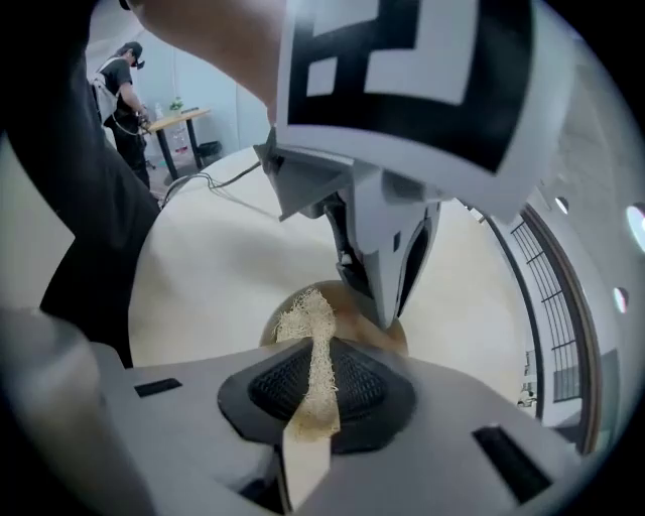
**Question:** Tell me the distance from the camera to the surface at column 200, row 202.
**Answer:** Maybe 23.3 centimeters.

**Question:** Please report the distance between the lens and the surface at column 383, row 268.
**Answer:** About 9.0 centimeters.

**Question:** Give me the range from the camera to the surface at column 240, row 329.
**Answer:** Around 13.8 centimeters.

